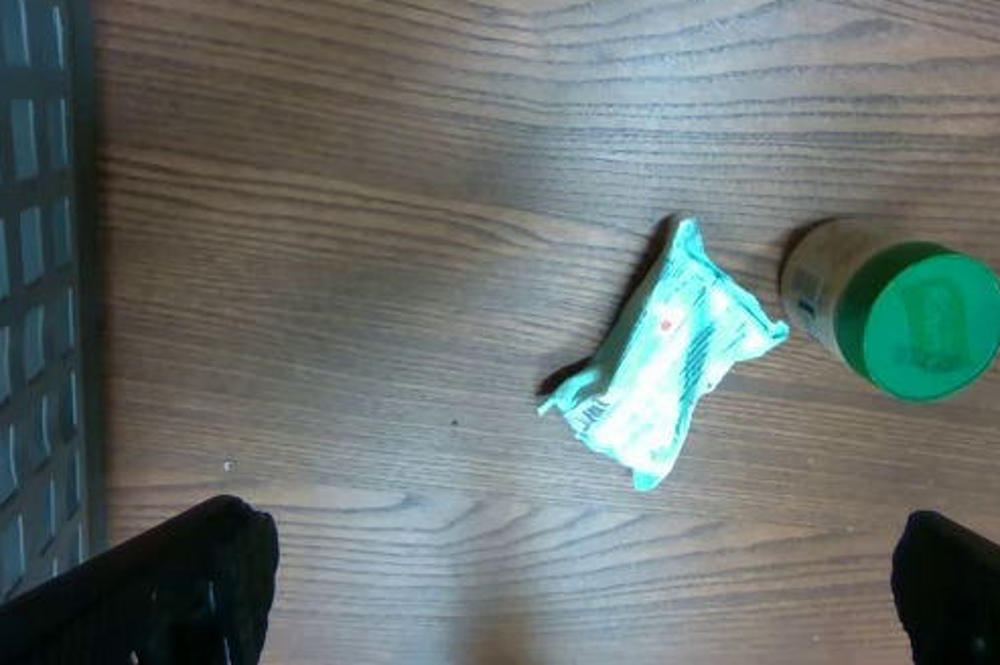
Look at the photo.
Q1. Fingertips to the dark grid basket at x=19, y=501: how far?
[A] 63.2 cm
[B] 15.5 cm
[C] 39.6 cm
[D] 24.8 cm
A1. D

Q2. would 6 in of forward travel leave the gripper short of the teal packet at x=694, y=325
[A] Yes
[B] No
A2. A

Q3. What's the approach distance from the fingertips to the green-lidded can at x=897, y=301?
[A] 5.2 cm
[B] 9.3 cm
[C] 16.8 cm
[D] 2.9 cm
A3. C

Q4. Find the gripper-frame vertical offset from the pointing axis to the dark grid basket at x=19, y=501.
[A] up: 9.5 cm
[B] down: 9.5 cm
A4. B

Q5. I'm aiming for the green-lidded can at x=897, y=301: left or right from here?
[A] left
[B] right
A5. B

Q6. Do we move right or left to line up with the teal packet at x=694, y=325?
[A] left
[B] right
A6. B

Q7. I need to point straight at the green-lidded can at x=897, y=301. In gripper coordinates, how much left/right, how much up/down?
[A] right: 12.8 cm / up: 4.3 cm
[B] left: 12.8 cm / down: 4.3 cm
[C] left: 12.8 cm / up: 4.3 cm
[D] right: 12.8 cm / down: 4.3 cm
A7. D

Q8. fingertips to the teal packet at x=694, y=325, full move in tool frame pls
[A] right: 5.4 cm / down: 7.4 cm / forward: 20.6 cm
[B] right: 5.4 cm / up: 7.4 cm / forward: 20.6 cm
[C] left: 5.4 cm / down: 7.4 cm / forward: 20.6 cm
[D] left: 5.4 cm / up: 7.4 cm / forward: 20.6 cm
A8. A

